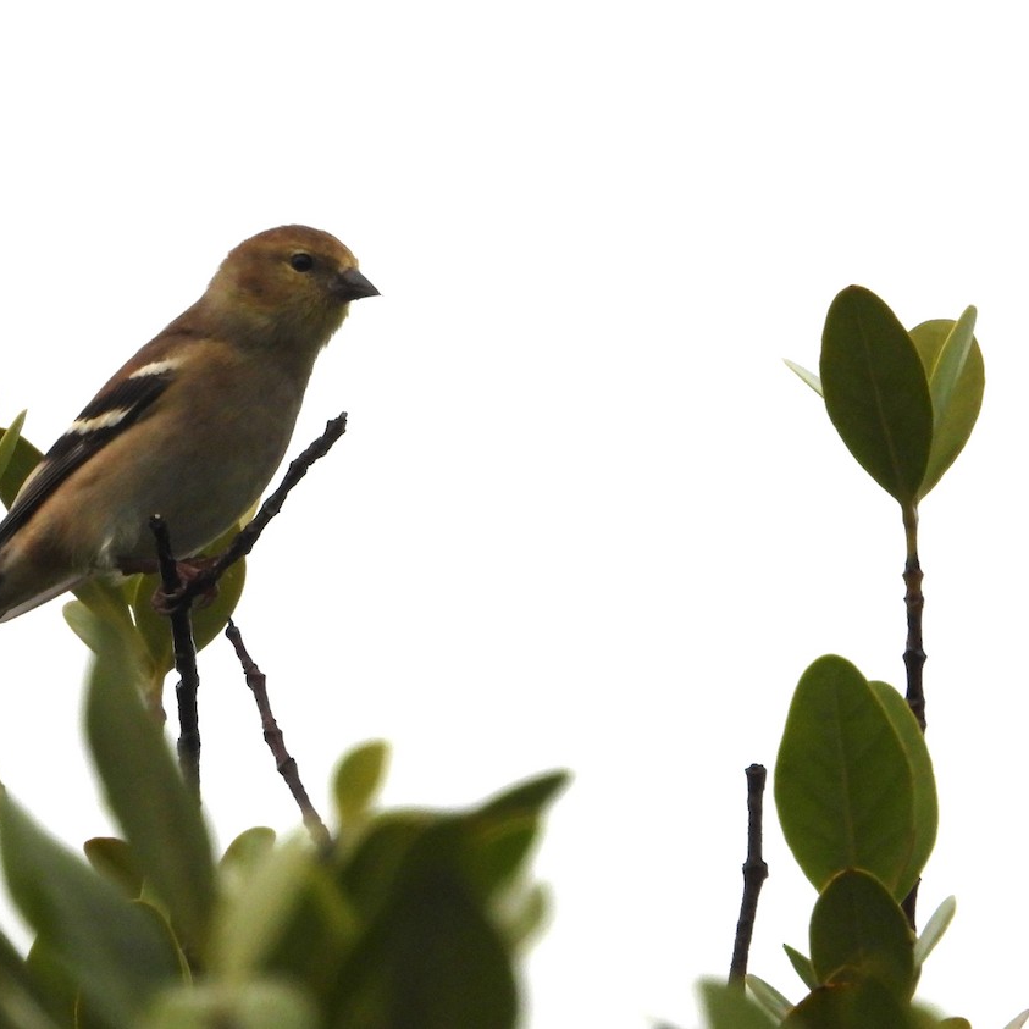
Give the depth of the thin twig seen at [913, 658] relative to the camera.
roughly 56 centimeters
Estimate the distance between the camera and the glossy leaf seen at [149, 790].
roughly 39 centimeters
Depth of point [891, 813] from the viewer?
roughly 51 centimeters
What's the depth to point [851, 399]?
roughly 56 centimeters
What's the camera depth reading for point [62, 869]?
roughly 39 centimeters
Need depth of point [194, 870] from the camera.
roughly 40 centimeters
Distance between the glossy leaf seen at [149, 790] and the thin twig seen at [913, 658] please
roughly 22 centimeters
